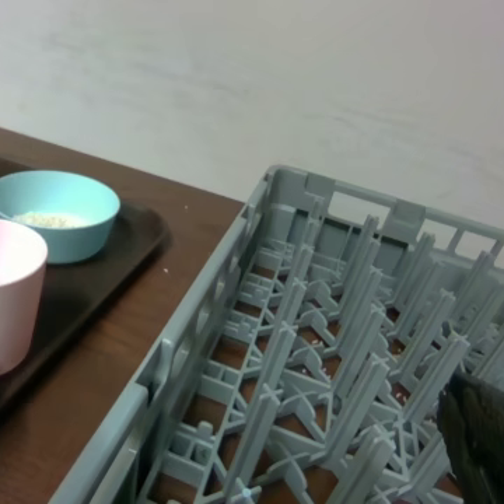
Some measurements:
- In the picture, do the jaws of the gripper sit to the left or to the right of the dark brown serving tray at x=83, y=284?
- right
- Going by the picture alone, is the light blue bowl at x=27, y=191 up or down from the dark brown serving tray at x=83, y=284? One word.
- up
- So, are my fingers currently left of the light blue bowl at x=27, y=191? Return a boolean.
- false
